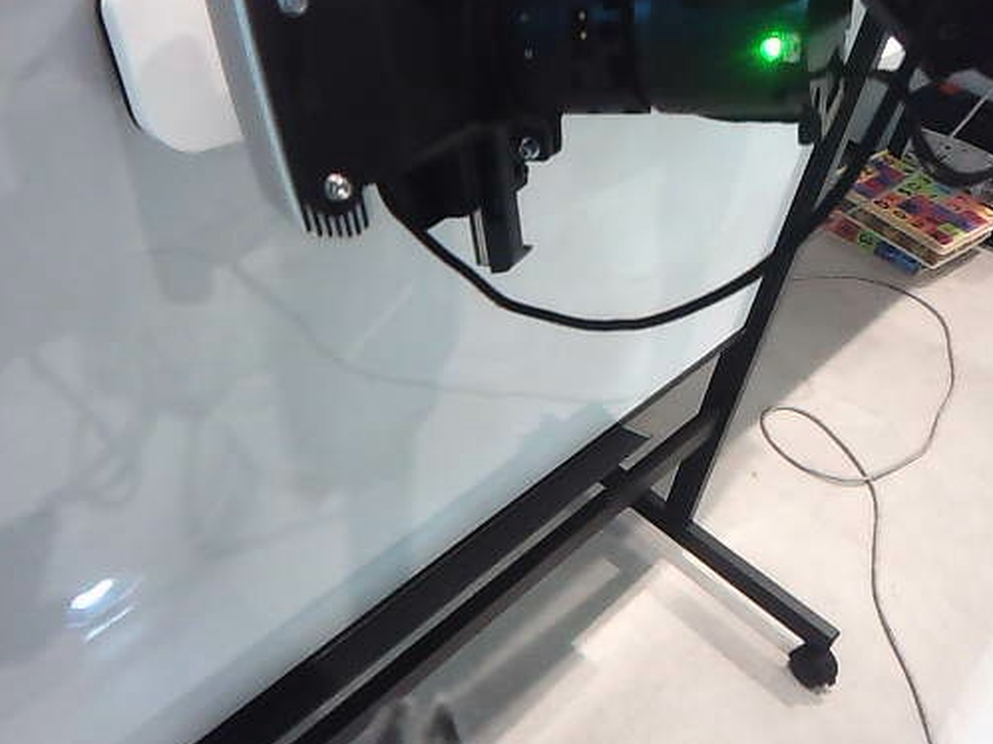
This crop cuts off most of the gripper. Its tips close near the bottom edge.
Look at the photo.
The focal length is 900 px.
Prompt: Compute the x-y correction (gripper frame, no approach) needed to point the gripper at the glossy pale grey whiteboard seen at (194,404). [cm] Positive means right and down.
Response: -14.1, 13.8

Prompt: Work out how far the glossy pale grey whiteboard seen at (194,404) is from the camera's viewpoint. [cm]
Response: 42.5

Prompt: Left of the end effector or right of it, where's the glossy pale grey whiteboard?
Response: left

